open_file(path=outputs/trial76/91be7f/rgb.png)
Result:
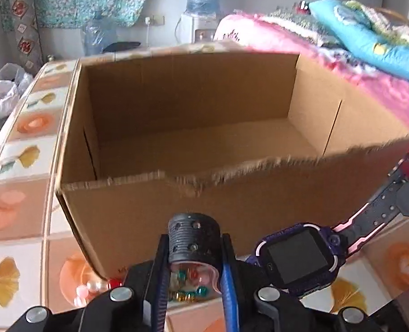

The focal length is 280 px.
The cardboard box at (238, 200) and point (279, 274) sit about 58 mm from each other.
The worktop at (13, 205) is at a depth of 263 mm.
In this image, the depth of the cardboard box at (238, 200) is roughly 183 mm.
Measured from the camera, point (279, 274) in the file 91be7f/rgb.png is 144 mm away.
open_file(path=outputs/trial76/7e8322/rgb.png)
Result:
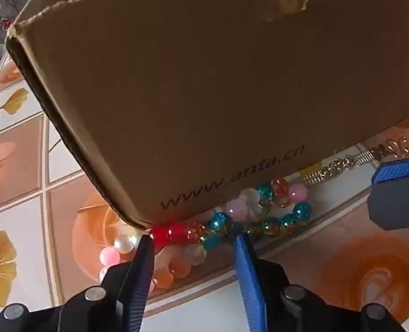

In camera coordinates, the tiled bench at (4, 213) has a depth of 159 mm.
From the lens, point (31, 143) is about 202 mm away.
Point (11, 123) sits 224 mm from the camera.
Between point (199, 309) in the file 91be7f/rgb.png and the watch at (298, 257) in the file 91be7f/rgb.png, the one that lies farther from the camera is point (199, 309) in the file 91be7f/rgb.png.
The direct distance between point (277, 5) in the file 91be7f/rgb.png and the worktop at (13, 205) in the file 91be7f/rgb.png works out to 2565 mm.
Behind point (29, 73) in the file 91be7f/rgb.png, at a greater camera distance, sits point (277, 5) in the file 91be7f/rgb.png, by 478 mm.
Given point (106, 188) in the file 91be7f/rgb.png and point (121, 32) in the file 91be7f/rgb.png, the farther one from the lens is point (121, 32) in the file 91be7f/rgb.png.
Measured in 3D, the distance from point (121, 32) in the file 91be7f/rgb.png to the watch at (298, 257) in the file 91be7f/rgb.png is 2226 mm.
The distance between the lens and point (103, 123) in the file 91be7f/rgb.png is 351 mm.
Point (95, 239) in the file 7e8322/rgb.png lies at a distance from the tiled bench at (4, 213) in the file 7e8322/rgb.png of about 85 mm.
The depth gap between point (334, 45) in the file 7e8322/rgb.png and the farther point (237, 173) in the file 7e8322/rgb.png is 39 mm.
